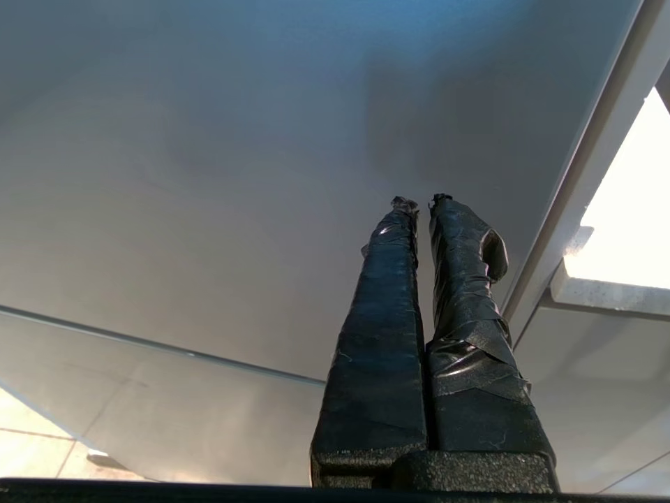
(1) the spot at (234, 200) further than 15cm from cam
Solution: yes
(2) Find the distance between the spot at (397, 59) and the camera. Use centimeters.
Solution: about 16.1cm
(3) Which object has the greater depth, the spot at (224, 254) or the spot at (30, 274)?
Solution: the spot at (30, 274)
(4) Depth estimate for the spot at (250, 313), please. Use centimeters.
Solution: about 34.6cm
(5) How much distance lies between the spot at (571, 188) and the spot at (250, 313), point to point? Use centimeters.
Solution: about 26.0cm
